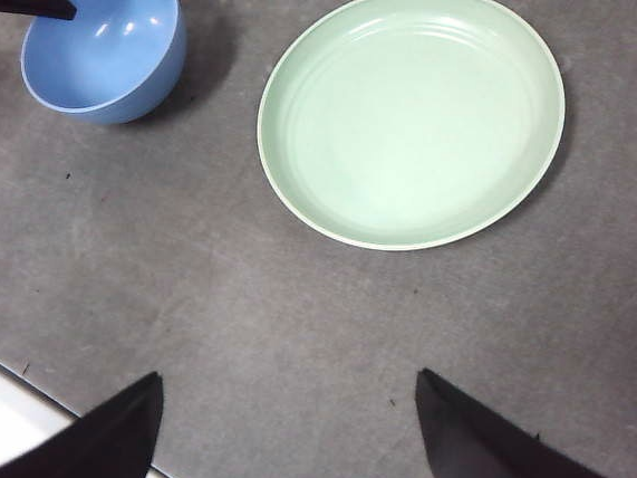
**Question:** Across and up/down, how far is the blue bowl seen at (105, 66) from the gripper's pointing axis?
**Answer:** left by 6.2 inches / up by 3.0 inches

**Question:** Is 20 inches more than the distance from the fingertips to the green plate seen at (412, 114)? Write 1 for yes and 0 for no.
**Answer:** 1

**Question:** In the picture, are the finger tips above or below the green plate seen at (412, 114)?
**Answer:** below

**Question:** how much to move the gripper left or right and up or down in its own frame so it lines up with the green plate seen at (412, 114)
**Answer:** right by 3.5 inches / up by 1.7 inches

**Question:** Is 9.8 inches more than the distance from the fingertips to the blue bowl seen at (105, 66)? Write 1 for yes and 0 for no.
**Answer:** 0

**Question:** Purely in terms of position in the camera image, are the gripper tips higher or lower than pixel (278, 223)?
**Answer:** lower

